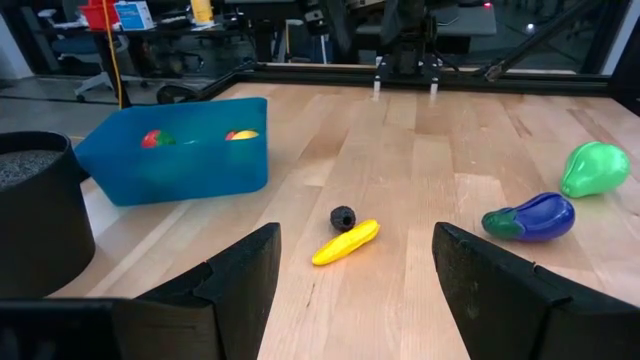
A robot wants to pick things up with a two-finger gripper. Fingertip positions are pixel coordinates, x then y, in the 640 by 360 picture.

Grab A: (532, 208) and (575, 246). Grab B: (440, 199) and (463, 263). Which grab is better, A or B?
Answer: A

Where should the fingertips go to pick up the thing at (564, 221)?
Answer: [[509, 199], [551, 265]]

